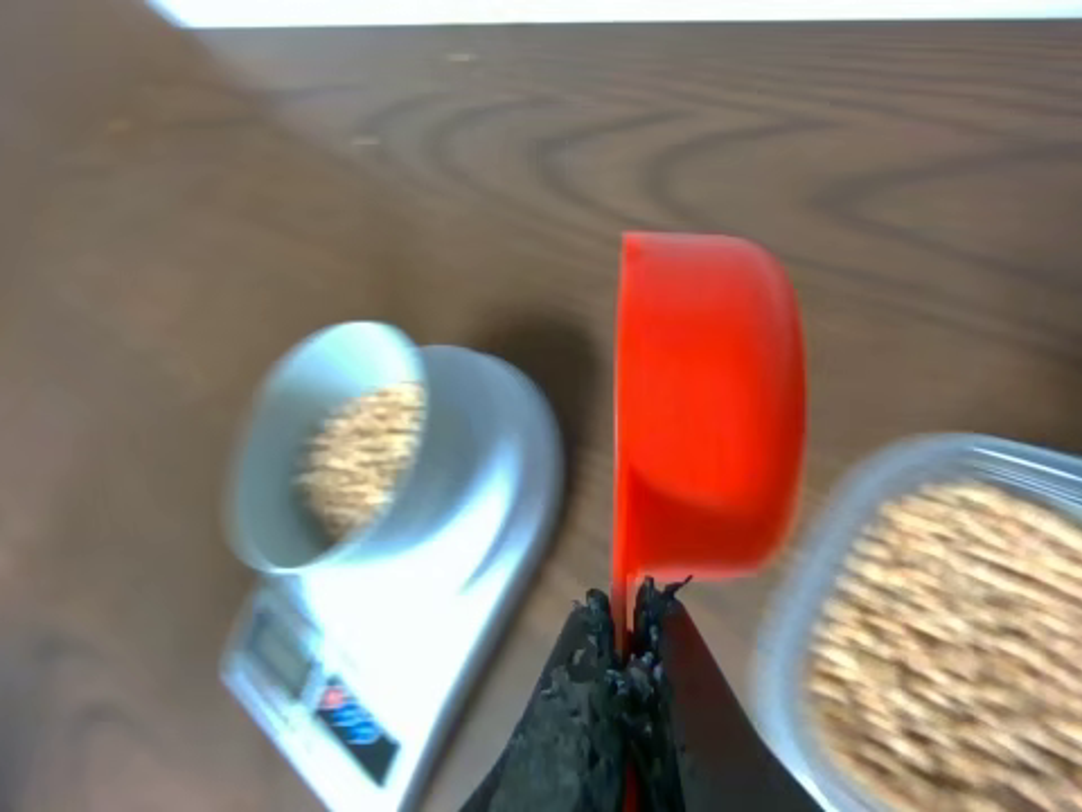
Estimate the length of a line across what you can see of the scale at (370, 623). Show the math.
Physical span ≈ 22.2 cm
Edges: (293, 763), (448, 347)
Span in the image = √((448 − 293)² + (763 − 347)²) = 444 px
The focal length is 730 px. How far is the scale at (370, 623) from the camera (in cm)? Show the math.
Distance from the camera = focal length × physical span / span in the image = 730 × 22.2 / 444 = 36.5 cm
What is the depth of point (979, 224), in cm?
30.5
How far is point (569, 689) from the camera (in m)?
0.07
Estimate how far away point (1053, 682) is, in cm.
19.5
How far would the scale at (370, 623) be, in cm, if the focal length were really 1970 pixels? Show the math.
Distance from the camera = focal length × physical span / span in the image = 1970 × 22.2 / 444 = 98.5 cm
